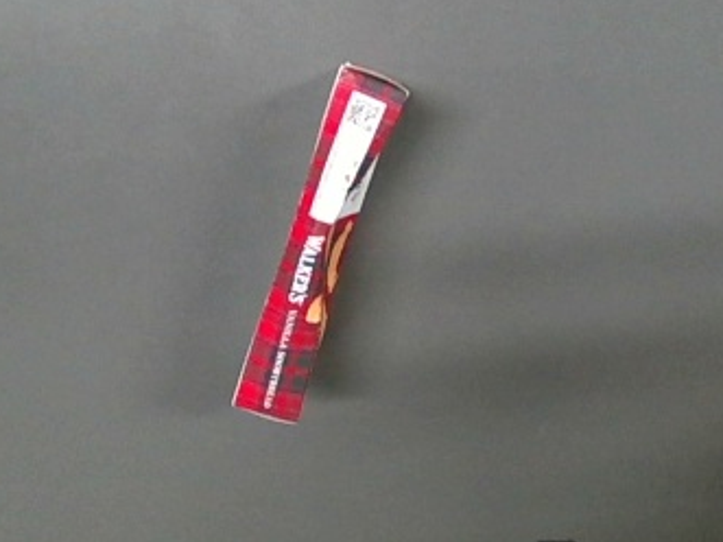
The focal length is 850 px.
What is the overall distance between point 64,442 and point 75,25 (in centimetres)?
29.7

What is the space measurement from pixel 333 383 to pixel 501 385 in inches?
4.71

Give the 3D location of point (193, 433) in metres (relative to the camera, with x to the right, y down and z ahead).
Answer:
(-0.123, 0.119, 0.616)

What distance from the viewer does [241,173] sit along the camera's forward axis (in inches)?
22.47

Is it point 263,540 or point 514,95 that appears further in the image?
point 263,540

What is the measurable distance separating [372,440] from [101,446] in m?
0.200

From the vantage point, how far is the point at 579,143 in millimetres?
563

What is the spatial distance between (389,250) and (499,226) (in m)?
0.076

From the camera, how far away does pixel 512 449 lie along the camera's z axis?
2.017 feet

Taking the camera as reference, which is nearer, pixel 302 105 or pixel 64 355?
pixel 302 105

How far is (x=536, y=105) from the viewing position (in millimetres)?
558

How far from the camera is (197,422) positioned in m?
0.614

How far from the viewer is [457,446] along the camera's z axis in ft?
2.018

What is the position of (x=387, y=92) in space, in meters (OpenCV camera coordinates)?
(0.014, -0.097, 0.462)

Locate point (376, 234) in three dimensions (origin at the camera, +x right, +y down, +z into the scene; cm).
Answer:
(1.0, -2.4, 57.9)

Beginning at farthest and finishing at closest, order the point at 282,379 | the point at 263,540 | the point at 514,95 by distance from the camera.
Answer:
the point at 263,540 → the point at 514,95 → the point at 282,379

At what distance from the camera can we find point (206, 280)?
1.932ft

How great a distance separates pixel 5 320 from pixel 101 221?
0.338 feet

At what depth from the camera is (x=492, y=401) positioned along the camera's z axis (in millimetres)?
607

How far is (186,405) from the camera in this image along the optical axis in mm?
611

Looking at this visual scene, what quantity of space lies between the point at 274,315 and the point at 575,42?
261mm

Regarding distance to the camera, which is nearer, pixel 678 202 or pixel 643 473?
pixel 678 202

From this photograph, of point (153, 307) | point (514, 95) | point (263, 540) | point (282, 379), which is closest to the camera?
point (282, 379)
